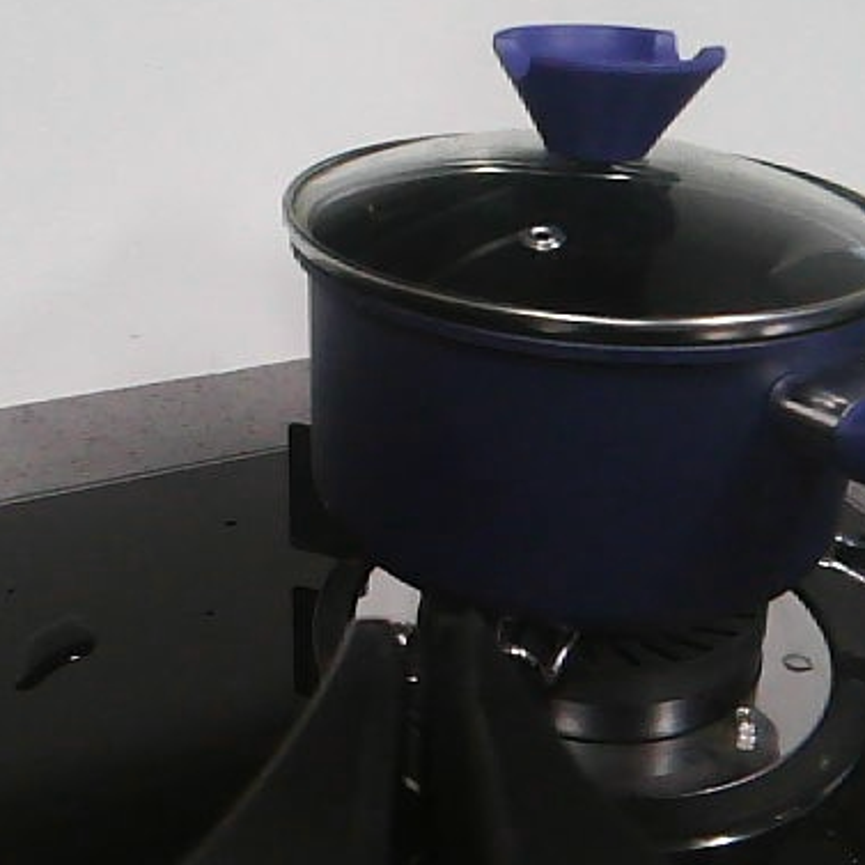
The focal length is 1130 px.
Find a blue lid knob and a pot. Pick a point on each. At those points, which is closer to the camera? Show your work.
Blue lid knob: pixel (599, 90), depth ≈ 28.6 cm
Pot: pixel (606, 391), depth ≈ 23.6 cm
Depths: 23.6 < 28.6
Answer: pot
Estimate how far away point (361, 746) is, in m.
0.08
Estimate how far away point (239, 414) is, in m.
0.53
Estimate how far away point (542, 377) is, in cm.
23.7
